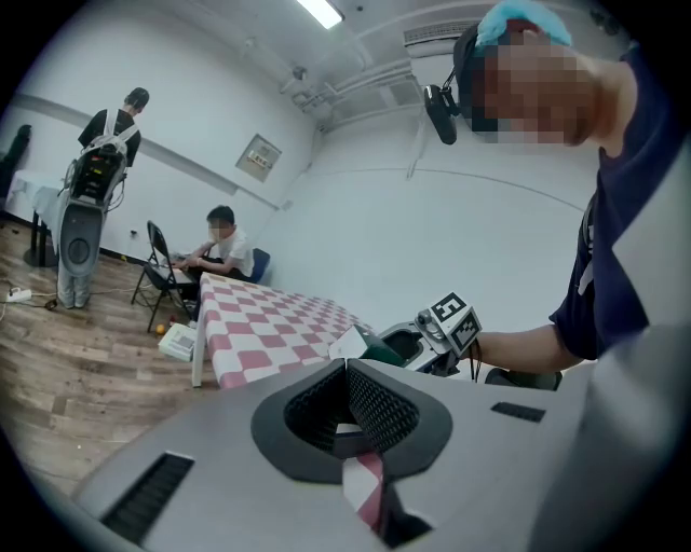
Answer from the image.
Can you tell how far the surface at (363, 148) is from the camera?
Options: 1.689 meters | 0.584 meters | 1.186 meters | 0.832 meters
1.689 meters
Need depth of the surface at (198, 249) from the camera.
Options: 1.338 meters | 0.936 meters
1.338 meters
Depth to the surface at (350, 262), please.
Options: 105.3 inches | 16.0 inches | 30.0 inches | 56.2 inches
56.2 inches
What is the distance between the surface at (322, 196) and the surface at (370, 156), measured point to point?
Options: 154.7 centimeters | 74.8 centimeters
74.8 centimeters
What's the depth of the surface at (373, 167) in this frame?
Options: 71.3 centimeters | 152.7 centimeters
152.7 centimeters
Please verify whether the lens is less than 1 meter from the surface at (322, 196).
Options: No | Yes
No
